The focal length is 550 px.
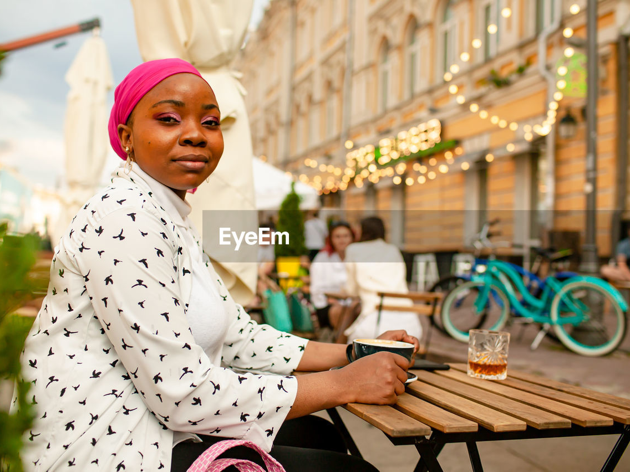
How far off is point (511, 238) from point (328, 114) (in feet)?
39.6

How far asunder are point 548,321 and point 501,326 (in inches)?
22.0

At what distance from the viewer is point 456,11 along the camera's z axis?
13289mm

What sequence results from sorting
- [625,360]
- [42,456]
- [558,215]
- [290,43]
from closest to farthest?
[42,456] → [625,360] → [558,215] → [290,43]

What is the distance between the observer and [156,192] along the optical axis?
4.45ft

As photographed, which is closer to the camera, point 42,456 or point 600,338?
point 42,456

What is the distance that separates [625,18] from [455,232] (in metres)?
5.98

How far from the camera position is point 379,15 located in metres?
17.4

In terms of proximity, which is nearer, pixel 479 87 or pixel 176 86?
pixel 176 86

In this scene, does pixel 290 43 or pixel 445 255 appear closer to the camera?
pixel 445 255

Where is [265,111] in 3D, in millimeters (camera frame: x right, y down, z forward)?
(-2812, -7078, 30876)

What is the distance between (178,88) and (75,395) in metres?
0.72

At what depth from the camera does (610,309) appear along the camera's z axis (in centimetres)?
538

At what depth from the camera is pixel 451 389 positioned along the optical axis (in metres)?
1.46

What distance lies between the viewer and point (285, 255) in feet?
34.5

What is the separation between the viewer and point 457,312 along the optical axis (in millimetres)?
6449

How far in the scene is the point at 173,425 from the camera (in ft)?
3.74

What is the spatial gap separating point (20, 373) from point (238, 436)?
0.76m

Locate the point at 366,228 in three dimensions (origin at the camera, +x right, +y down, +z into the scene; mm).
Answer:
(465, -68, 4959)

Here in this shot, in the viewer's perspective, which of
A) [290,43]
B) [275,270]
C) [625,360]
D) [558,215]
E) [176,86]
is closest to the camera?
[176,86]

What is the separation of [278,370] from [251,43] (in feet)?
111

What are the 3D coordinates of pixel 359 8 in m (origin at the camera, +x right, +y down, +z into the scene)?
(1.54, -7.84, 18.83)

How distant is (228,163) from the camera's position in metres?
2.47
